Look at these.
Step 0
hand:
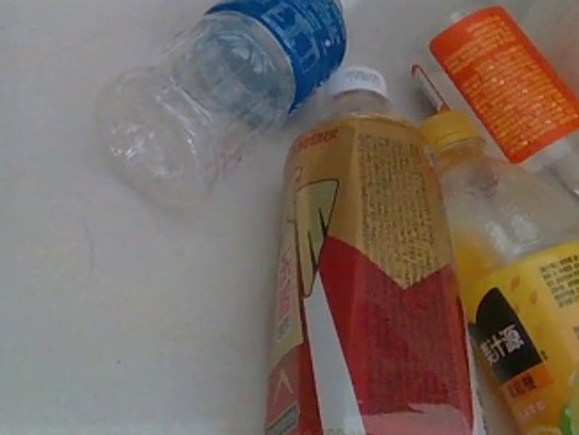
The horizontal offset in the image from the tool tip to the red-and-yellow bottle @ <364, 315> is 4.8 cm to the right.
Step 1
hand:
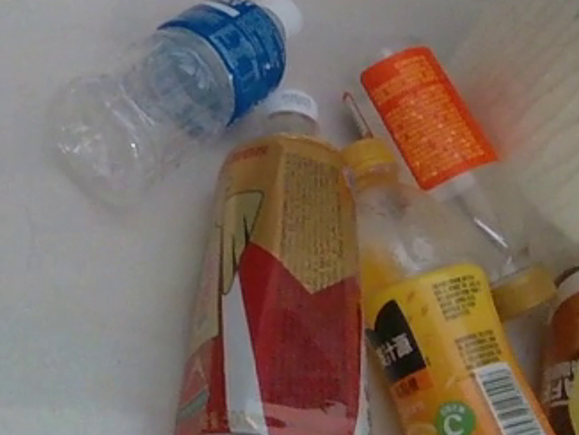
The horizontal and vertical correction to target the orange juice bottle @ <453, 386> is 9.6 cm to the right and 15.1 cm down.
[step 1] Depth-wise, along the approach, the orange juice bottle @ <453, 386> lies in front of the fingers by 14.1 cm.
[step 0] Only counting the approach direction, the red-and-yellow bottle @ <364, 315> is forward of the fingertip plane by 11.2 cm.
